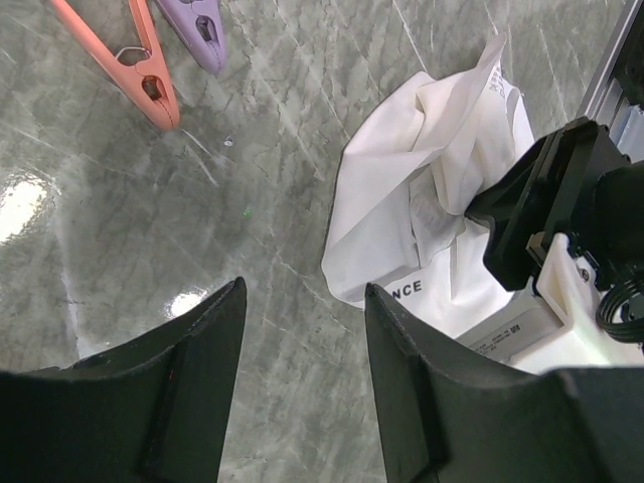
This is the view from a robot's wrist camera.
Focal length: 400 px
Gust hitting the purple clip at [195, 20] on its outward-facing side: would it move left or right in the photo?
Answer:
right
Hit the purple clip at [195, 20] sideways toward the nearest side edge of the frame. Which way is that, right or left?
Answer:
left
